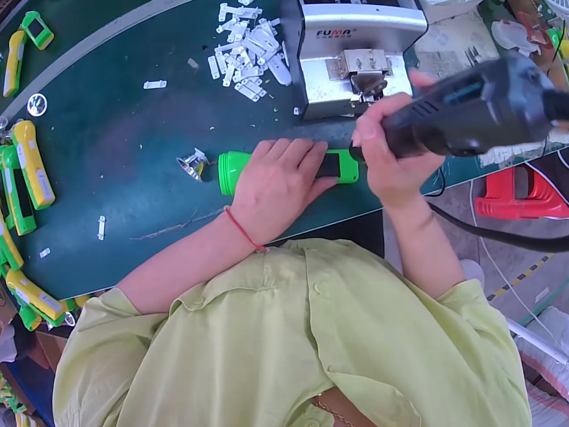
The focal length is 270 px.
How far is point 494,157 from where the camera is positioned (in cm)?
33.3

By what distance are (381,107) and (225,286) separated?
0.20 metres

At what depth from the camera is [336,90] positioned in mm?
246

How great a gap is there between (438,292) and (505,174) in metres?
1.10

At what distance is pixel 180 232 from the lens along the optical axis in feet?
1.11

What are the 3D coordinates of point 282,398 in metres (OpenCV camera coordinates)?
(-0.003, 0.113, 0.133)

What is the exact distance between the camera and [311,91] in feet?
0.80

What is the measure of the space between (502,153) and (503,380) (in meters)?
0.37

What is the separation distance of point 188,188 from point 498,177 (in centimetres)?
128.7

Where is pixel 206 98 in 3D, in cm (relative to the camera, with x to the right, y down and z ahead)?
(-10.4, -15.2, 31.5)

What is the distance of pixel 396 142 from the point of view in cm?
18.0

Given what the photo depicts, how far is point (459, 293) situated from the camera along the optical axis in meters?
0.26

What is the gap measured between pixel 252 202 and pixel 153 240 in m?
0.18

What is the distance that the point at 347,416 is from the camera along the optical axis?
142 mm

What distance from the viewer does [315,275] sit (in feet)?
0.80

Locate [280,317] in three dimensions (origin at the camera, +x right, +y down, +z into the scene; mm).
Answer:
(-4, 79, 191)

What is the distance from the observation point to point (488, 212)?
39.30 inches
